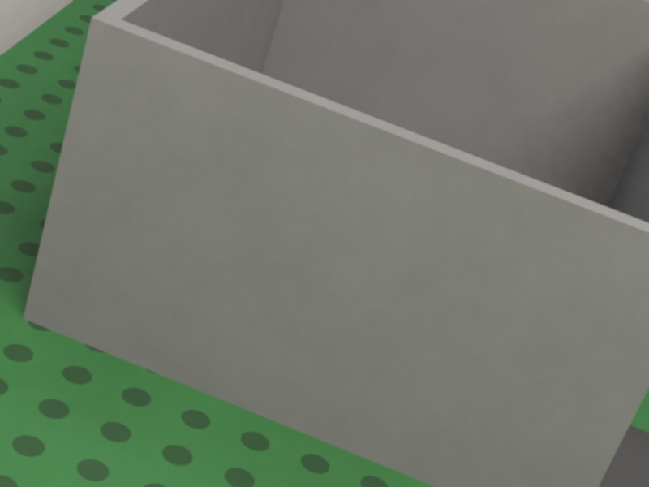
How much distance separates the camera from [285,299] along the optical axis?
0.655 m

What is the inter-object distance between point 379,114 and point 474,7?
0.110m

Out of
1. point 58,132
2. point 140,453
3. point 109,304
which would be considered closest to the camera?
point 140,453

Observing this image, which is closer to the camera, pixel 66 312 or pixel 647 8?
pixel 66 312

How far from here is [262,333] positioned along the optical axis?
2.184 feet

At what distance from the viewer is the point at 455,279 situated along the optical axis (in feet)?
2.061

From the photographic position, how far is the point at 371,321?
25.52 inches

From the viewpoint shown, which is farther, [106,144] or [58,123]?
[58,123]

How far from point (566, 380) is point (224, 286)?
0.559ft

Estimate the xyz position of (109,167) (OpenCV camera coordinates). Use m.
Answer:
(-0.103, -0.036, 0.648)

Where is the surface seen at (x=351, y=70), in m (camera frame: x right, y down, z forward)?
(0.020, -0.130, 1.014)

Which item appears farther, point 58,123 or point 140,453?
point 58,123

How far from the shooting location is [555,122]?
3.255 feet

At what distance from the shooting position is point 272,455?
26.03 inches

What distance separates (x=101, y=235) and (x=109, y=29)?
0.106 meters

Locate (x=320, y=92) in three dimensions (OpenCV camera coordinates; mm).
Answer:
(-3, -115, 1027)

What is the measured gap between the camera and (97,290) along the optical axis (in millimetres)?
679

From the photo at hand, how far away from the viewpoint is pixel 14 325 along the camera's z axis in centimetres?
69.0

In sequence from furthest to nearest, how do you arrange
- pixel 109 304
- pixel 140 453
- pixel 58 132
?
1. pixel 58 132
2. pixel 109 304
3. pixel 140 453

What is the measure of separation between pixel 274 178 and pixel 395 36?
392 mm

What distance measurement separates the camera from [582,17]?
3.135 ft

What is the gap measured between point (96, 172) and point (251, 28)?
30.7 centimetres

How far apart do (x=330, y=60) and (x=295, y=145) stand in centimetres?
40.6
